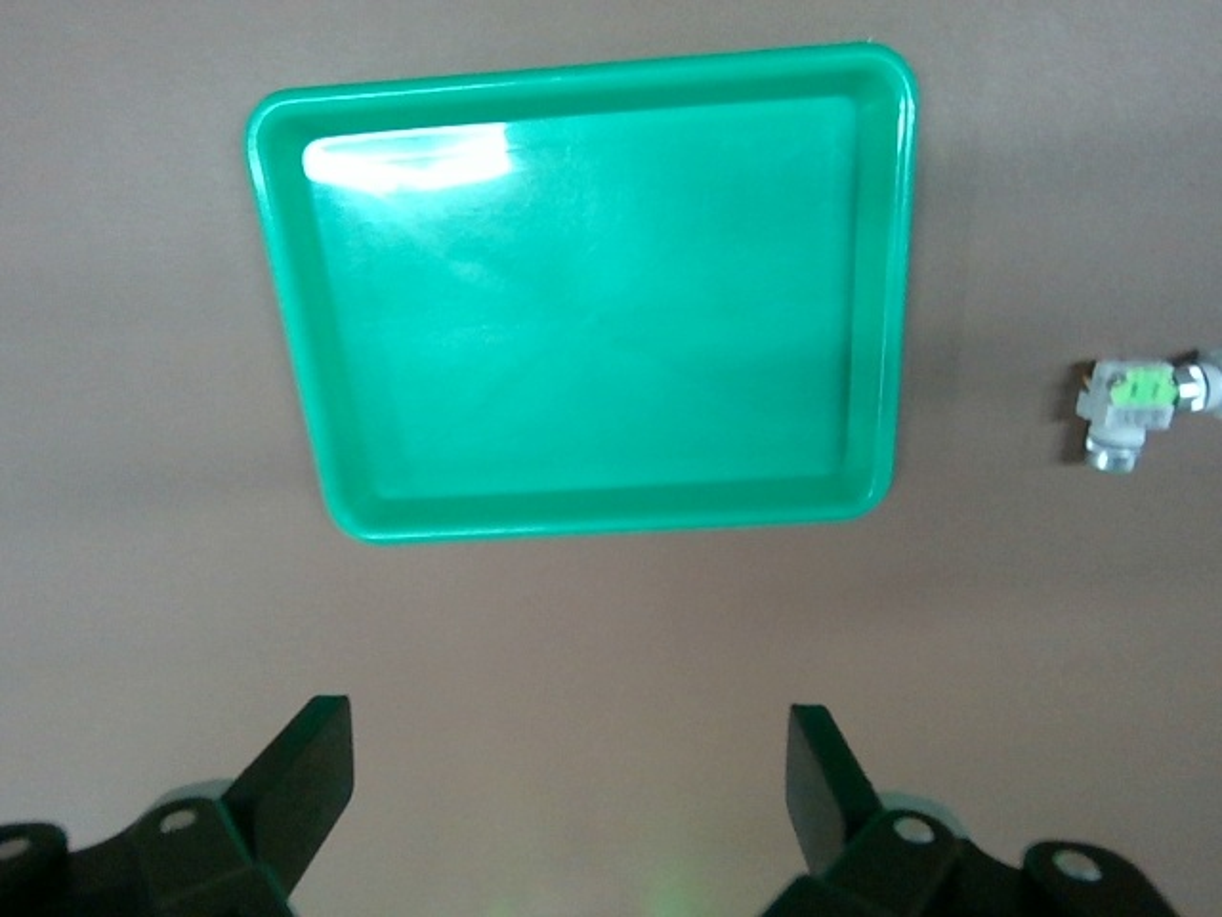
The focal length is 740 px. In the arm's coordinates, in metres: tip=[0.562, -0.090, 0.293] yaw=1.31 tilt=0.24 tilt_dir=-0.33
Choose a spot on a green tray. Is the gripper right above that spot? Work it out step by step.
Green tray: at (592, 297)
Where the gripper would land: (606, 411)
Offset right in the picture: about -0.005 m
Offset up in the picture: about 0.067 m
Picture right, in the arm's axes = (cos(yaw), sin(yaw)) = (cos(1.31), sin(1.31)) = (0.258, 0.966)
Picture up, in the arm's axes = (-sin(yaw), cos(yaw)) = (-0.966, 0.258)
Move = offset right * picture right + offset up * picture up = -0.005 * (0.258, 0.966) + 0.067 * (-0.966, 0.258) = (-0.066, 0.012) m
Target = tip + move = (0.562, -0.090) + (-0.066, 0.012) = (0.496, -0.078) m
Length of the move = sqrt((-0.066)^2 + 0.012^2) = 0.067 m
Lined up (within 0.02 m)? 0.067 >= 0.02, so no
